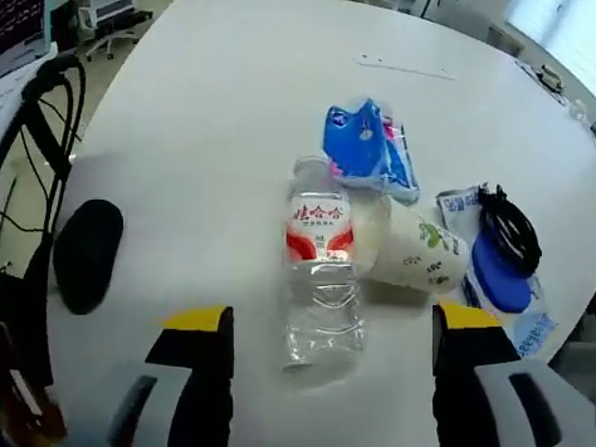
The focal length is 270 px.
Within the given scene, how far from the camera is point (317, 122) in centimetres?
30.9

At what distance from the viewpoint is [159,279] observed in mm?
193

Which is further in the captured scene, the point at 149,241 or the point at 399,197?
the point at 399,197

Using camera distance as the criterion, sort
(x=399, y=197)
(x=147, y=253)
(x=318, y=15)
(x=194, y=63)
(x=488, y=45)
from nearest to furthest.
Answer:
(x=147, y=253) < (x=399, y=197) < (x=194, y=63) < (x=318, y=15) < (x=488, y=45)

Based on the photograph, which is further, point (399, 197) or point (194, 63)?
point (194, 63)

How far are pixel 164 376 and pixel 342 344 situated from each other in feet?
0.428

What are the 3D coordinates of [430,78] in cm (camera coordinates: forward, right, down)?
(44.5, 27.4, -30.3)

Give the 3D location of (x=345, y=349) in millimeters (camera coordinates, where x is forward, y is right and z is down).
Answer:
(167, 30, 88)

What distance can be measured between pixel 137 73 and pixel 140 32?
270.7cm

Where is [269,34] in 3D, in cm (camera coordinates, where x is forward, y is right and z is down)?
(44.2, -7.1, -38.1)

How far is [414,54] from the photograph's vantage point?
0.504 meters

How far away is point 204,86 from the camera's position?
32.3cm

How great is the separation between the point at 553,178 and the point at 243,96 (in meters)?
0.607

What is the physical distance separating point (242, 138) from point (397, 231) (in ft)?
0.648

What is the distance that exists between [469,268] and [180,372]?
0.253 meters

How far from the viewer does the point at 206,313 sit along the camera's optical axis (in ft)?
0.329

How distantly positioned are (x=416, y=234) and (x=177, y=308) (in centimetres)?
18.6

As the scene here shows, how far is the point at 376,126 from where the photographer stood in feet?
0.918

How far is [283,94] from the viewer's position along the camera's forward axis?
331 millimetres

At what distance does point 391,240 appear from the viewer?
0.545 feet

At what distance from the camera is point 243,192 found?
244 mm

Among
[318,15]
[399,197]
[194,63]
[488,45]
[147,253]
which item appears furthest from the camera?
[488,45]
